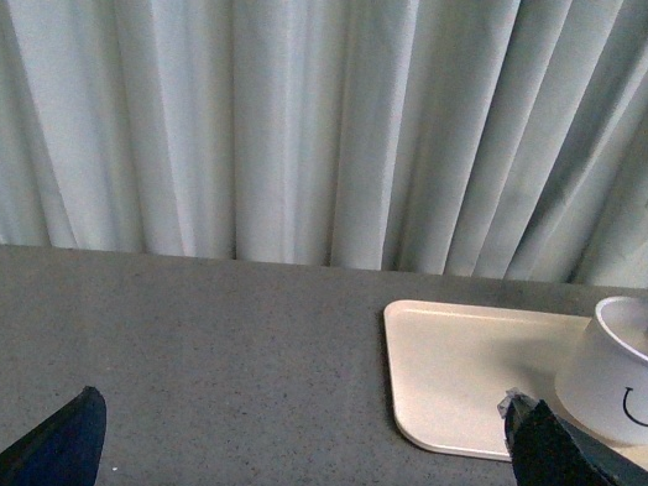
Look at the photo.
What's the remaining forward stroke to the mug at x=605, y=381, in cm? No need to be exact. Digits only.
21
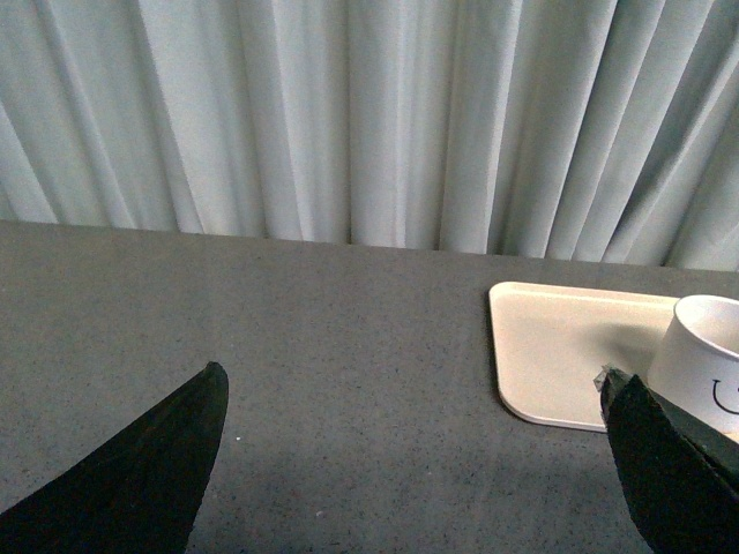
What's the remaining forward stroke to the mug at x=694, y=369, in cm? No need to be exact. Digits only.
21
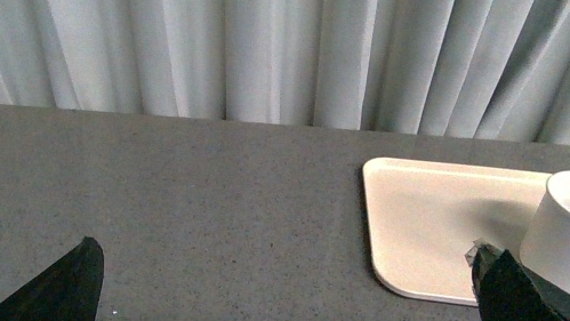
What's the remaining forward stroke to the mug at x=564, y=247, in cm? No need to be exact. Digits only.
21
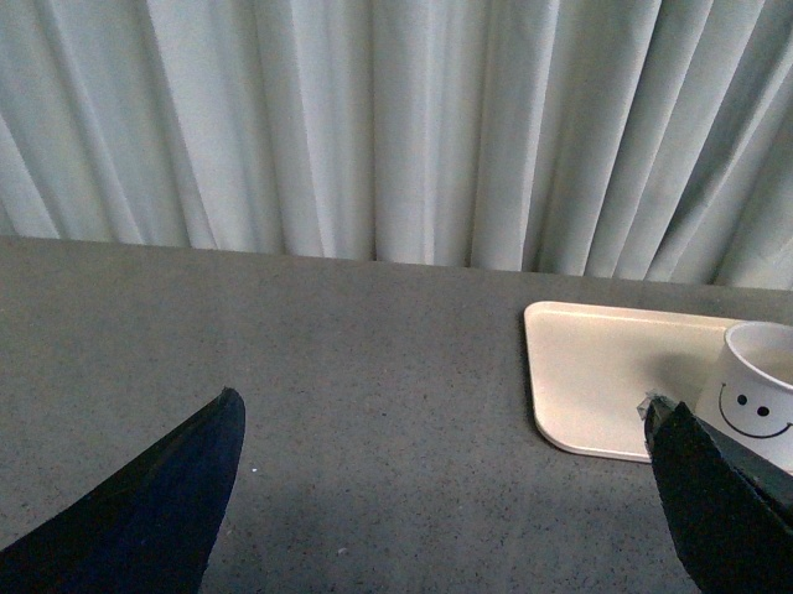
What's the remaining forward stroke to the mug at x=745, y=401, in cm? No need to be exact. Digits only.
21
